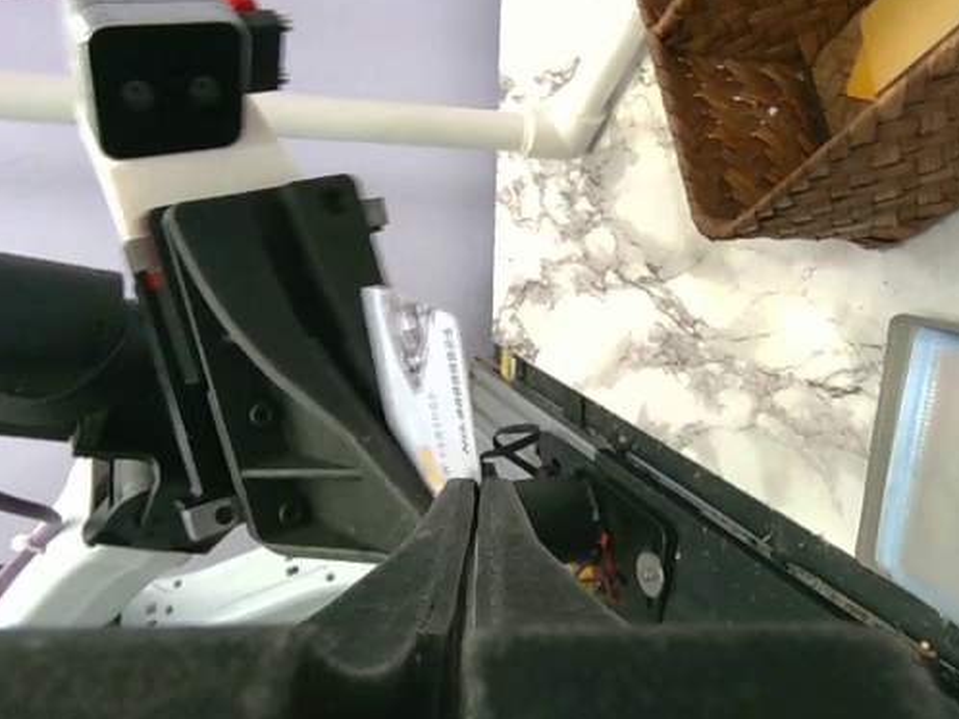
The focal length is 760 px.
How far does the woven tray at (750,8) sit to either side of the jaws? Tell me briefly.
I'd say 9.7 cm to the right.

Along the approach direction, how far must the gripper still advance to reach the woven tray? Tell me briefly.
21.2 cm along the approach axis.

